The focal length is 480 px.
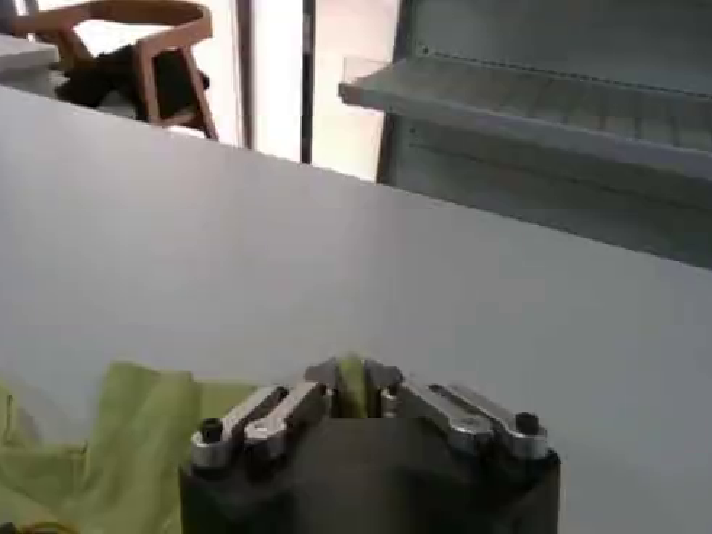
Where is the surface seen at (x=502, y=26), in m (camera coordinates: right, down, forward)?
(0.308, -0.505, 1.027)

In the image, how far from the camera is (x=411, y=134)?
130.1cm

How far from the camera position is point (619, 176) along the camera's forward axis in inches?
44.31

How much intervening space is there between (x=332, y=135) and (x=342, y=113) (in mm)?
82

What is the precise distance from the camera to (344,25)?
4.804 feet

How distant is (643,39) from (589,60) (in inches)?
3.78

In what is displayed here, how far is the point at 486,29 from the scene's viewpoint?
1032 mm

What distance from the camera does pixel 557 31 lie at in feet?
3.32

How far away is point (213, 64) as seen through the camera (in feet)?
5.79

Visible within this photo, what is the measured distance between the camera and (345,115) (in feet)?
5.27

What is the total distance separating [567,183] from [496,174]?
0.559 ft

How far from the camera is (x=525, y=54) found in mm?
1029

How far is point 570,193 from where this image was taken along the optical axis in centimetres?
119.3

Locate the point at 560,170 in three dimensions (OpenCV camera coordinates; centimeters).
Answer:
(49.3, -23.2, 117.7)

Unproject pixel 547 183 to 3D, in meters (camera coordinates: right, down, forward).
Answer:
(0.473, -0.206, 1.206)
